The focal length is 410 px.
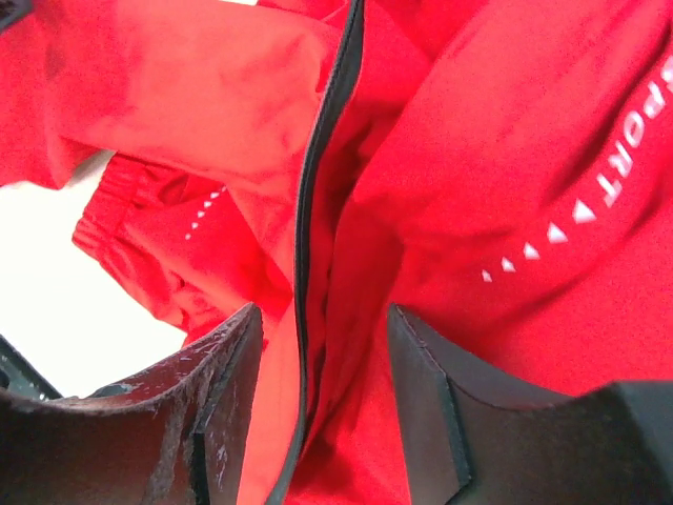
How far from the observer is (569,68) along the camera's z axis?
0.372 feet

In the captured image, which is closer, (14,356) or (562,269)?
(562,269)

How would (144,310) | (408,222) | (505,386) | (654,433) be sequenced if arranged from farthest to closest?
1. (144,310)
2. (408,222)
3. (505,386)
4. (654,433)

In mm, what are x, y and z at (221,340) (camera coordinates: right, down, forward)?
(-29, 21, 104)

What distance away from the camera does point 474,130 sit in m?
0.119

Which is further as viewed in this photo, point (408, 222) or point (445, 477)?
point (408, 222)

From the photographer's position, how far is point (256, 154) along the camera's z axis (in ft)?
0.655

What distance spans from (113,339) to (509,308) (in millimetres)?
334

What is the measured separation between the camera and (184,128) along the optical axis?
8.32 inches

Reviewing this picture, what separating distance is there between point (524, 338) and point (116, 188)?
28.8cm

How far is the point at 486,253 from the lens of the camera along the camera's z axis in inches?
5.08

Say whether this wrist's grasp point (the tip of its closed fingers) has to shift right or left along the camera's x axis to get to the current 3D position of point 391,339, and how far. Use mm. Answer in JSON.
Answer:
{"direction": "right", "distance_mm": 23}

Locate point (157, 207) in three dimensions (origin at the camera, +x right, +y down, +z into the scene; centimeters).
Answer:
(-12.4, -3.3, 28.4)

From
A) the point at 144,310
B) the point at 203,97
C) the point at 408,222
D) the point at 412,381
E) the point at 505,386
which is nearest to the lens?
the point at 505,386

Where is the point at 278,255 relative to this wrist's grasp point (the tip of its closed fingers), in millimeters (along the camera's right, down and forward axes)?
(-30, -21, 93)

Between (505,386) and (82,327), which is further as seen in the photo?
(82,327)

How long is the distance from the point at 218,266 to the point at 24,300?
0.814ft

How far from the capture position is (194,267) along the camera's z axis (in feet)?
0.833

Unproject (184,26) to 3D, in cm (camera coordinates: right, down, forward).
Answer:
(-7.6, -11.4, 20.4)

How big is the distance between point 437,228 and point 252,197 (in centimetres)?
13.5

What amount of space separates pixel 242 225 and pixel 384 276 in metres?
0.145

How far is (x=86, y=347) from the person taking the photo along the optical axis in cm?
35.4

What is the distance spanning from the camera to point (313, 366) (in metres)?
0.154

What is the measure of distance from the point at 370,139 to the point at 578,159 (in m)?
0.061

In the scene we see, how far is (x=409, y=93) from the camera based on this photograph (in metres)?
0.126

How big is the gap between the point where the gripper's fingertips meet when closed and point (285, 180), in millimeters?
81

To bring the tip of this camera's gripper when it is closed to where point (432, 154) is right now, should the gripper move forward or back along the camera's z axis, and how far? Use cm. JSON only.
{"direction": "back", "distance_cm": 2.6}
